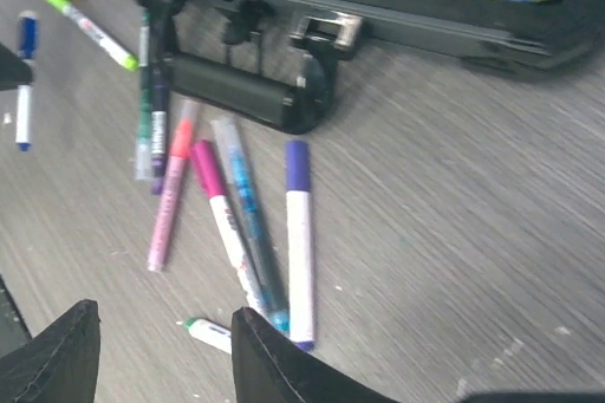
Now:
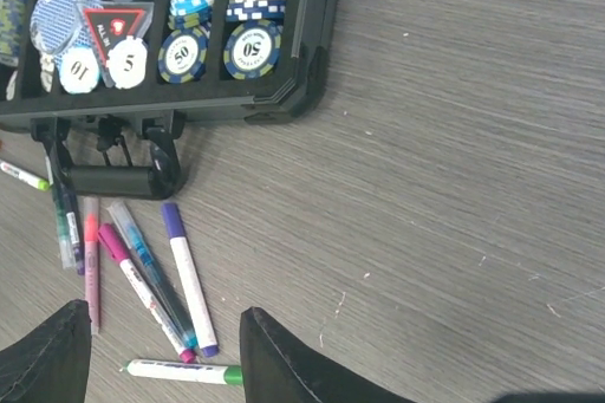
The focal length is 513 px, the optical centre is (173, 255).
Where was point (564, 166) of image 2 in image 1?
out of view
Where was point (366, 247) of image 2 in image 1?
[577, 294]
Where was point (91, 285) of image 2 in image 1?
[166, 212]
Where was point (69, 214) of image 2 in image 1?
[157, 113]
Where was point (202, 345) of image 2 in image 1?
[295, 337]
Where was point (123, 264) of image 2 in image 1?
[215, 200]
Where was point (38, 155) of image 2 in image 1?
[131, 21]
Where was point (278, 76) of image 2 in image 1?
[566, 10]
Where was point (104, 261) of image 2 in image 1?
[189, 187]
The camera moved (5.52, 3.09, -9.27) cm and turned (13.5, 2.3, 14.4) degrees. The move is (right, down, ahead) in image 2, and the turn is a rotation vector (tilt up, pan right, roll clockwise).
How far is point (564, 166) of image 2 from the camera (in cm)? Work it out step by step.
In image 1: out of view, so can't triangulate
Depth by eye ≈ 26.5 cm
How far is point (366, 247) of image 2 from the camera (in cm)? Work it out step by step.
In image 1: (577, 294)
Lens distortion: too large to triangulate
Depth by eye ≈ 32.0 cm
